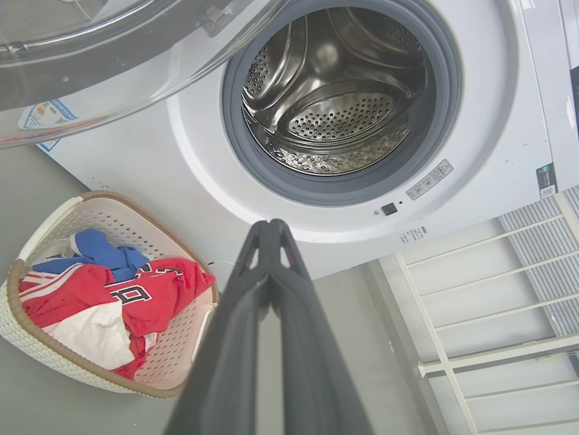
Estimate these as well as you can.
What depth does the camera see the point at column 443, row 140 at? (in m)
0.459
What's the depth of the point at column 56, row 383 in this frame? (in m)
0.435
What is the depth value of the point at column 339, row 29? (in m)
0.683
